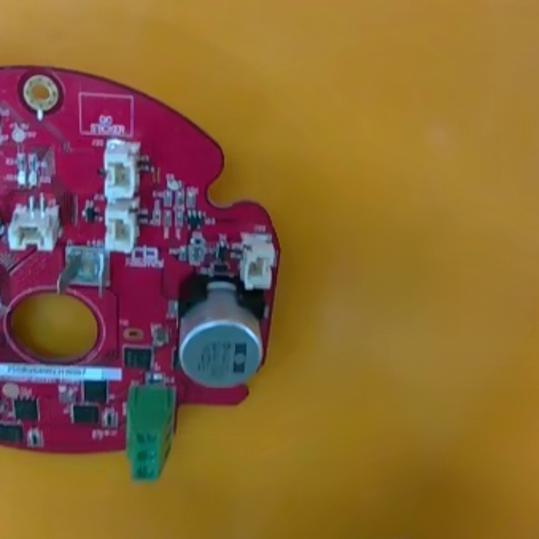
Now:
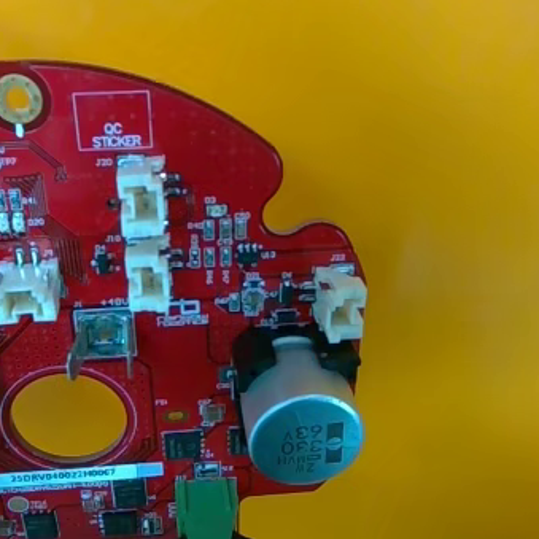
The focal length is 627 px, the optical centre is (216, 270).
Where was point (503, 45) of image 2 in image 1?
[295, 153]
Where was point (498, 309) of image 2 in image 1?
[327, 364]
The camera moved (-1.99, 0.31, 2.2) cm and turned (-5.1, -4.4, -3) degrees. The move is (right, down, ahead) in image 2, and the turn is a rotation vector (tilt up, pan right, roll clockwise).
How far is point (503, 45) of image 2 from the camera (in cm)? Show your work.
Match in image 1: (295, 153)
Lens distortion: small
Corrected for the turn = (295, 153) rotated by (5.1, 4.4, 3) degrees = (354, 98)
Disparity in x = 354 - 503 = -149 px
Pixels from centre = 354 - 216 = 138 px
Depth = (focal length * move right - pixels from centre * move ahead) / disparity = (627 * (-1.99) - 138 * 2.2) / (-149) = (-1247.73 - 303.6) / (-149) = -1551.33 / (-149) = 10.4 cm
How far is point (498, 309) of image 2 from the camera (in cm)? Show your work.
Match in image 1: (327, 364)
Lens distortion: small
Corrected for the turn = (327, 364) rotated by (5.1, 4.4, 3) degrees = (372, 316)
Disparity in x = 372 - 498 = -126 px
Pixels from centre = 372 - 216 = 156 px
Depth = (focal length * move right - pixels from centre * move ahead) / disparity = (627 * (-1.99) - 156 * 2.2) / (-126) = (-1247.73 - 343.2) / (-126) = -1590.93 / (-126) = 12.6 cm
